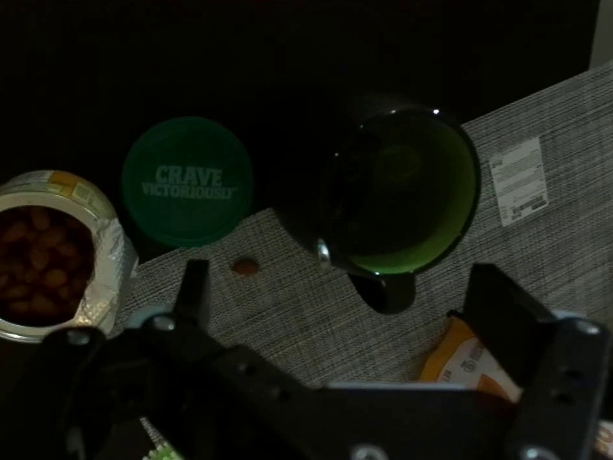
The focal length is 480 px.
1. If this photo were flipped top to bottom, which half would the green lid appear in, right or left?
Left.
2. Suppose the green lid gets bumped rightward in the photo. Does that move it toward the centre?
Yes.
